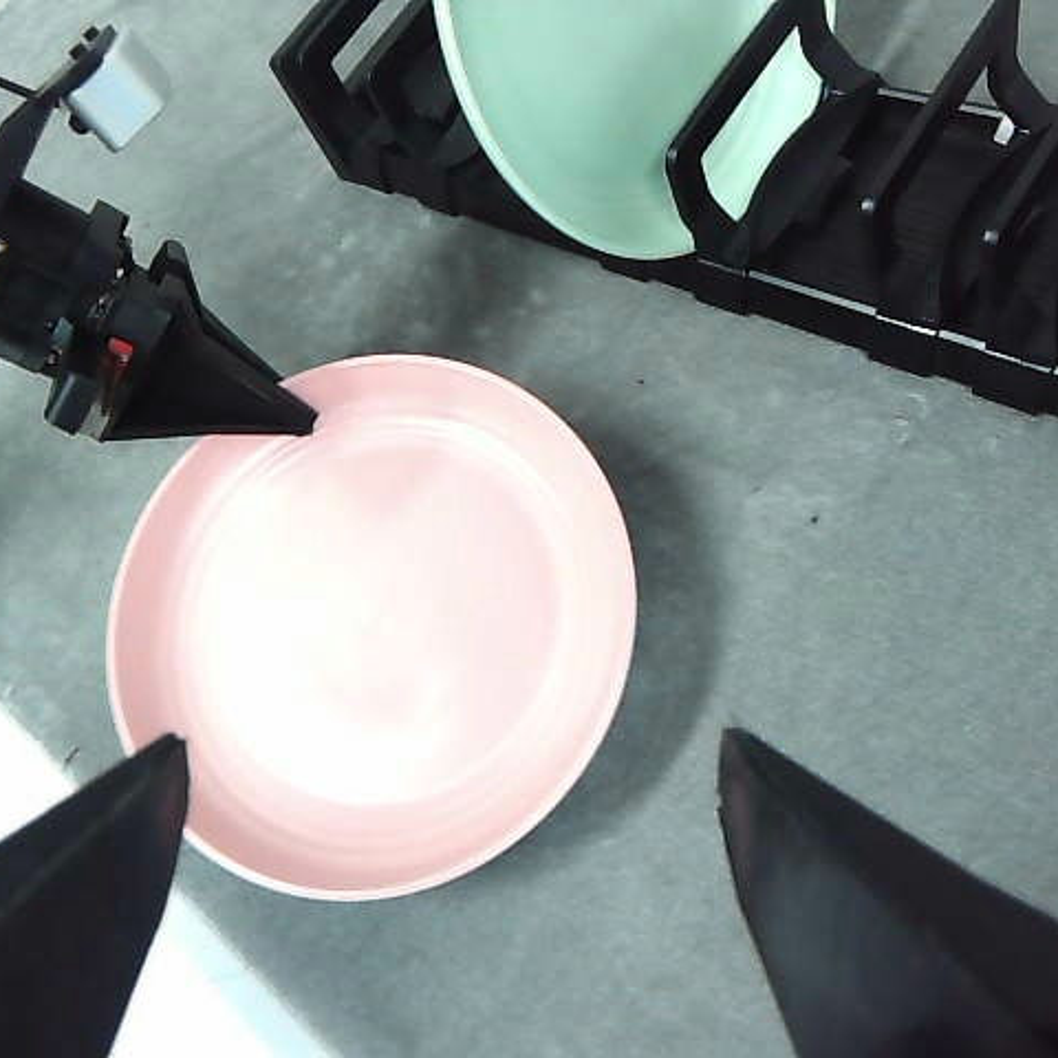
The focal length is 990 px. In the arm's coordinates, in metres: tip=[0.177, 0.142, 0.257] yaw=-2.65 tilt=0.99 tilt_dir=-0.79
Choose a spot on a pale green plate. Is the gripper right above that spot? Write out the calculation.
Pale green plate: pixel (609, 113)
Going straight down, the gripper lands at: (752, 1000)
Gap right in the image ≈ 0.005 m, ignoring height (the point only appears left of the landing spot because of the viewpoint)
Gap up in the image ≈ 0.313 m
Image right, in the arm's axes = (cos(yaw), sin(yaw)) = (cos(-2.65), sin(-2.65)) = (-0.882, -0.472)
Image up, in the arm's axes = (-sin(yaw), cos(yaw)) = (0.472, -0.882)
Move = gap right × image right + gap up × image up = 0.005 × (-0.882, -0.472) + 0.313 × (0.472, -0.882) = (0.143, -0.278) m
Target = tip + move = (0.177, 0.142) + (0.143, -0.278) = (0.320, -0.136) m
Length of the move = √(0.143² + (-0.278)²) = 0.313 m
Lined up (within 0.02 m)? 0.313 ≥ 0.02, so no
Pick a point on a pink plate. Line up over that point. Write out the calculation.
Pink plate: pixel (378, 629)
Going straight down, the gripper lands at: (752, 1000)
Gap right in the image ≈ -0.123 m
Gap up in the image ≈ 0.139 m
Image right, in the arm's axes = (cos(yaw), sin(yaw)) = (cos(-2.65), sin(-2.65)) = (-0.882, -0.472)
Image up, in the arm's axes = (-sin(yaw), cos(yaw)) = (0.472, -0.882)
Move = gap right × image right + gap up × image up = -0.123 × (-0.882, -0.472) + 0.139 × (0.472, -0.882) = (0.174, -0.065) m
Target = tip + move = (0.177, 0.142) + (0.174, -0.065) = (0.351, 0.077) m
Length of the move = √(0.174² + (-0.065)²) = 0.186 m
Lined up already (within 0.02 m)? 0.186 ≥ 0.02, so no
